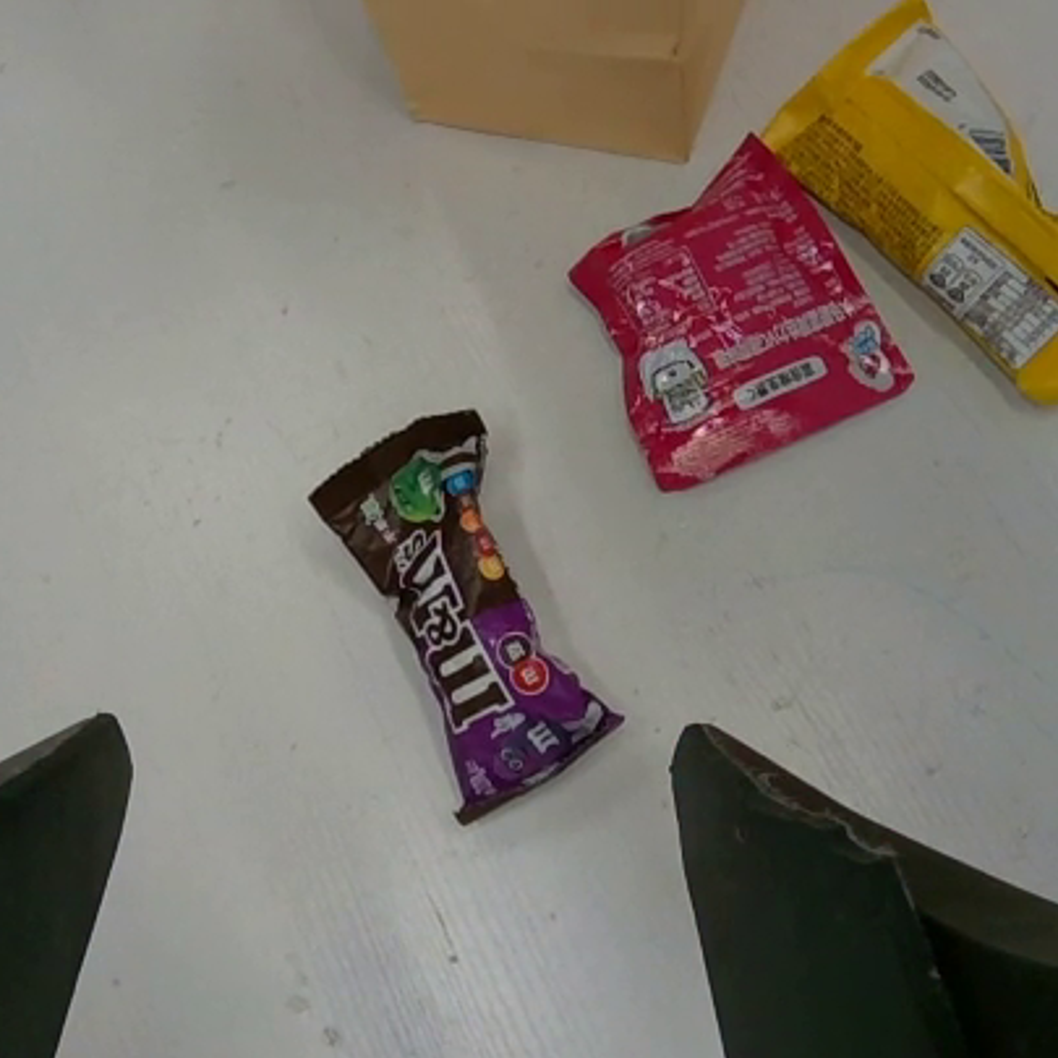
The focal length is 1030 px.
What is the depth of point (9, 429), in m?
0.419
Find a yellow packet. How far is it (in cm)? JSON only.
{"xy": [897, 137], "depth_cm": 32.2}
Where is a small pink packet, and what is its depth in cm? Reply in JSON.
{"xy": [751, 338], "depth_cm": 33.7}
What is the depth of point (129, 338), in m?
0.413
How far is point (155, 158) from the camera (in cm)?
43.0
